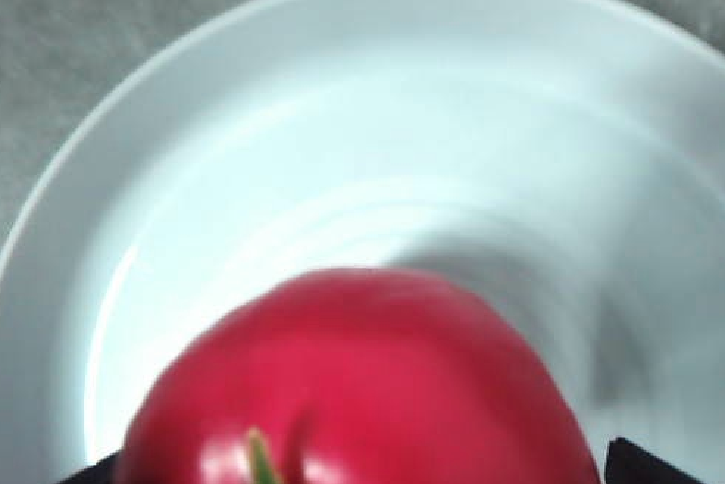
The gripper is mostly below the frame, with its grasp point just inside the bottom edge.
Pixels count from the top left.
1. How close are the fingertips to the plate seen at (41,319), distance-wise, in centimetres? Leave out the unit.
8.6
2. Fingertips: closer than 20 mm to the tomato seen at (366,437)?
No
